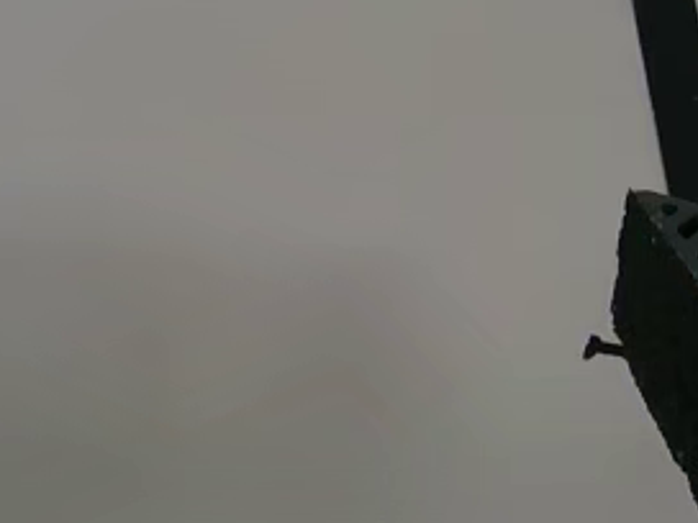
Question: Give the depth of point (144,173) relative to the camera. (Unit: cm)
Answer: 34.7

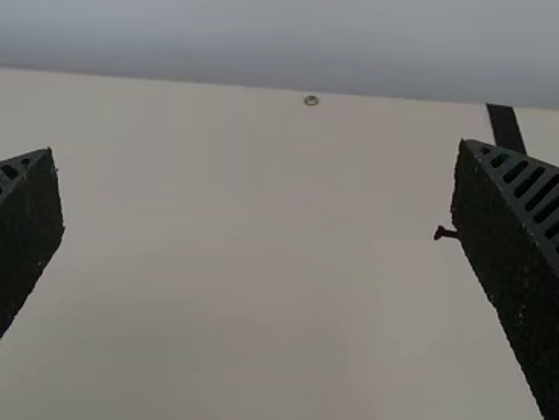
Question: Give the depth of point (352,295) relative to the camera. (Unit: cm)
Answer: 38.3

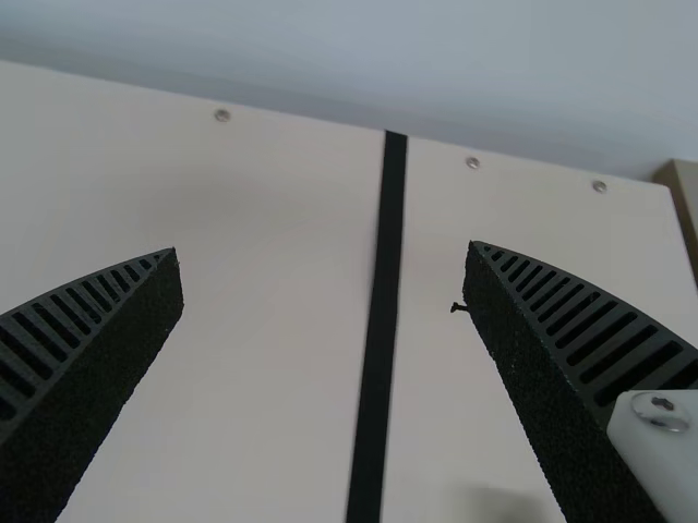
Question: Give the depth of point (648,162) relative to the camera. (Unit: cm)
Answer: 51.1

